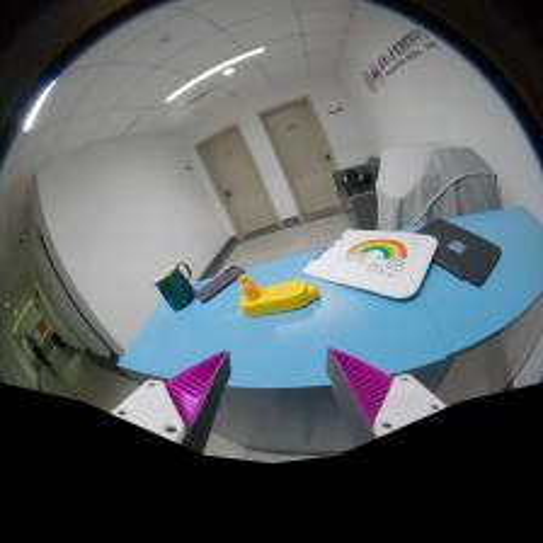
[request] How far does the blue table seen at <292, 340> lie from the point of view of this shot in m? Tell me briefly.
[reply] The distance from the camera to the blue table seen at <292, 340> is 0.354 meters.
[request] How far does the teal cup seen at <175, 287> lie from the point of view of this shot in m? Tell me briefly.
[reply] The distance from the camera to the teal cup seen at <175, 287> is 0.584 meters.
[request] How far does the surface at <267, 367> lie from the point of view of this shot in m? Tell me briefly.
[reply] The distance from the camera to the surface at <267, 367> is 0.323 meters.
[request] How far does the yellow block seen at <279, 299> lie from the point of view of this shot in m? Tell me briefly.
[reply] The distance from the camera to the yellow block seen at <279, 299> is 0.415 meters.
